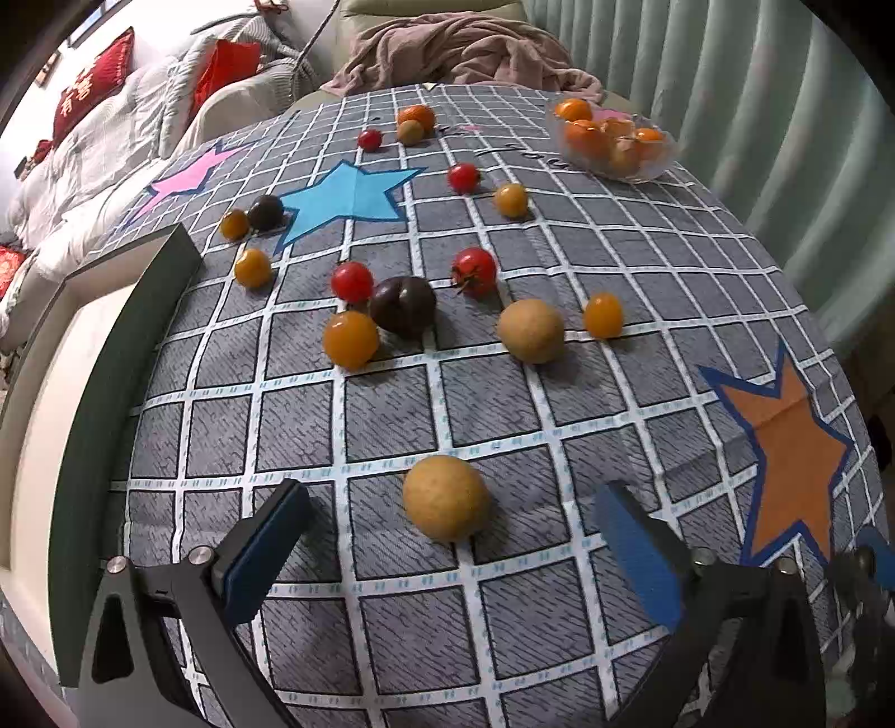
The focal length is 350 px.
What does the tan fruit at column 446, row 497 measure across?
3 centimeters.

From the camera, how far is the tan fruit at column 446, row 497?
9 centimeters.

